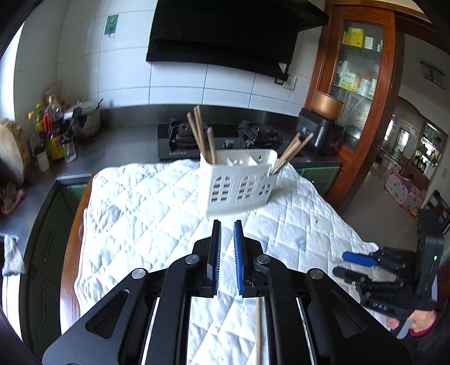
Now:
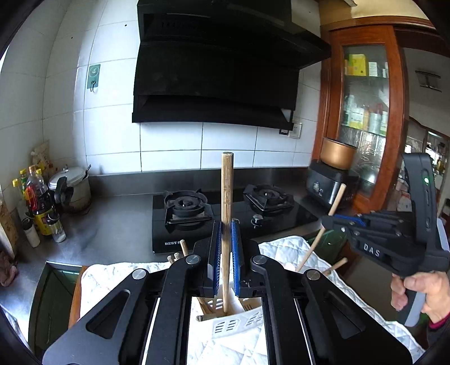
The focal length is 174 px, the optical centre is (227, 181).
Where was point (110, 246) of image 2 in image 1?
[119, 158]
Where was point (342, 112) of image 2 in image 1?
[335, 74]
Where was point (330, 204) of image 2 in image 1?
[316, 146]
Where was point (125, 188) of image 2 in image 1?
[132, 119]
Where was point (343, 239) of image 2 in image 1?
[327, 183]
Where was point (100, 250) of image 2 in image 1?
[111, 161]
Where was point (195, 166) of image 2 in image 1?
[197, 101]
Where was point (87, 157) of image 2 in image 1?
[99, 93]
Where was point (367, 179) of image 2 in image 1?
[353, 135]
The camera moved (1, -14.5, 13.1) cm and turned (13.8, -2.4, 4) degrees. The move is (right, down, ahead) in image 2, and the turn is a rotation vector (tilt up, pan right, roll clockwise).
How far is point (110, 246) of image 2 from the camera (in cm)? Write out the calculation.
Same point in image 1: (119, 158)
Lens distortion: too large to triangulate
Depth ≈ 47.1 cm
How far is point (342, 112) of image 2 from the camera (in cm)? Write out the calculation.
Same point in image 1: (335, 74)
Lens distortion: too large to triangulate
Depth ≈ 95.1 cm
